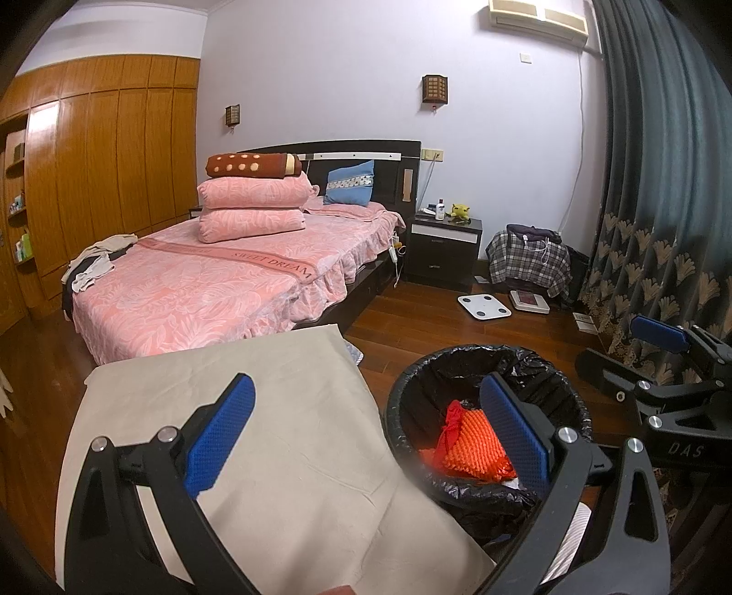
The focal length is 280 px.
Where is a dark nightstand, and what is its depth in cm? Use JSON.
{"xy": [443, 248], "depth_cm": 185.9}
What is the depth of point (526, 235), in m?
1.720
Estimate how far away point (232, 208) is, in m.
1.328
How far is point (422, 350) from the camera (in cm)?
136.2
